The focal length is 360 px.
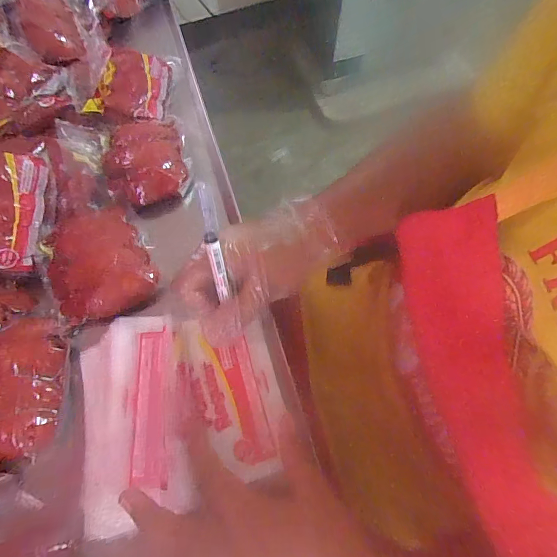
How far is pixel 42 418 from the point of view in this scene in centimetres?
32.6

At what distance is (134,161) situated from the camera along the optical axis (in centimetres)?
41.4

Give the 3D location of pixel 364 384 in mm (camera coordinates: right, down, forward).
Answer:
(90, 112, 390)

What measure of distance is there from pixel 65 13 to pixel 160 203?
0.334 m

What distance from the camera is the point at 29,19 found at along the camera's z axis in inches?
17.39

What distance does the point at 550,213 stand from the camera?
0.243 meters

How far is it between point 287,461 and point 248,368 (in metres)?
0.089

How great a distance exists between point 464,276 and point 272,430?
0.715ft

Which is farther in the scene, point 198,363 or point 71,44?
point 71,44

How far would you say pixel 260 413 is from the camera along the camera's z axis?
1.137 feet

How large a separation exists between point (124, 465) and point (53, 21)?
22.18 inches

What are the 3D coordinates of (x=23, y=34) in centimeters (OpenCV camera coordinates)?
(-32.8, -31.4, 43.3)

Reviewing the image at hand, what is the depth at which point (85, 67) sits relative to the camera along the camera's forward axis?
47.0 cm

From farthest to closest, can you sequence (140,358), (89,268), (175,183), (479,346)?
(175,183) > (89,268) > (140,358) > (479,346)

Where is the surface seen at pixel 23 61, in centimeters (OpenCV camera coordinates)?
(-31.4, -26.8, 41.6)

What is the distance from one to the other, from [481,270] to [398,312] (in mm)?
93

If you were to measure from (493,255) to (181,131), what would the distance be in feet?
1.271

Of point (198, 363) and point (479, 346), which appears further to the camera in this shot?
point (198, 363)

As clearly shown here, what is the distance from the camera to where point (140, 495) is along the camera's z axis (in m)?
0.269

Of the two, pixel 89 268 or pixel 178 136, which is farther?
pixel 178 136

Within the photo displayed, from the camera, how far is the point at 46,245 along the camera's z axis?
38.6 centimetres

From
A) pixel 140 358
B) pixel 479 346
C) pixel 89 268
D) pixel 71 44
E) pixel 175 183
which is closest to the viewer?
pixel 479 346

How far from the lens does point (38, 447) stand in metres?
0.318
